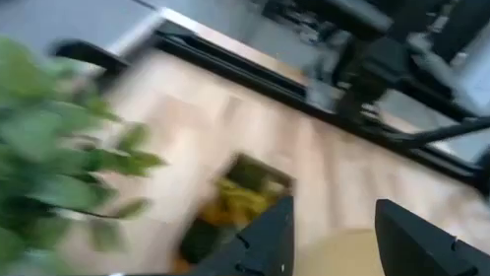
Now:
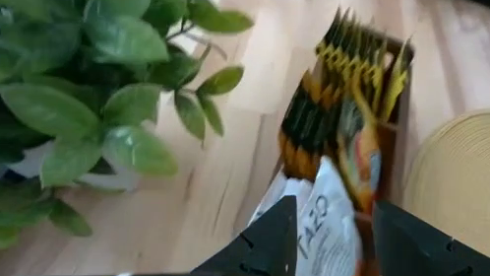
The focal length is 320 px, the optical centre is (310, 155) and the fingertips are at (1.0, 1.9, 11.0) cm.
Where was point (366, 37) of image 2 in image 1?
[260, 170]
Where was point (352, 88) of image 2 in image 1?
[242, 212]
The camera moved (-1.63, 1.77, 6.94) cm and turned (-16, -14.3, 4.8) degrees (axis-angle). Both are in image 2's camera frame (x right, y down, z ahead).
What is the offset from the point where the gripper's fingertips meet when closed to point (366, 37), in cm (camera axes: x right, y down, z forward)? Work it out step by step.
Match in image 1: (260, 170)
Lens distortion: small
With the camera's turn undone = (260, 170) rotated by (16, 14.3, -4.8) degrees = (338, 80)
Parallax in y = 80 - 37 = 43 px
Pixels from centre = 80 - 155 = -75 px
Depth = (focal length * move down - pixels from centre * move ahead) / parallax = (320 * 1.77 - (-75) * 6.94) / 43 = (566.4 - (-520.5)) / 43 = 1086.9 / 43 = 25.3 cm
Right of the camera = (x - centre x) * depth / focal length = (366 - 310) * 25.3 / 320 = 4.4 cm
Down from the camera = (y - centre y) * depth / focal length = (37 - 155) * 25.3 / 320 = -9.3 cm
Offset = (right, down, depth) - fingertips = (4.4, -9.3, 25.3) - (1.0, 1.9, 11.0) = (3.4, -11.2, 14.3) cm
Is that point where the fingertips would close? no
